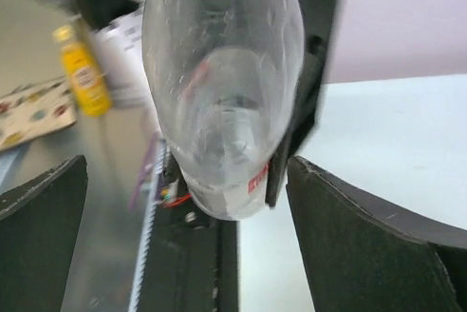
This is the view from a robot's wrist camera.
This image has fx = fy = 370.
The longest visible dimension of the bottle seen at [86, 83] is 216mm.
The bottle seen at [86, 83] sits 821mm from the camera.
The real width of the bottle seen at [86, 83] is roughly 65mm.
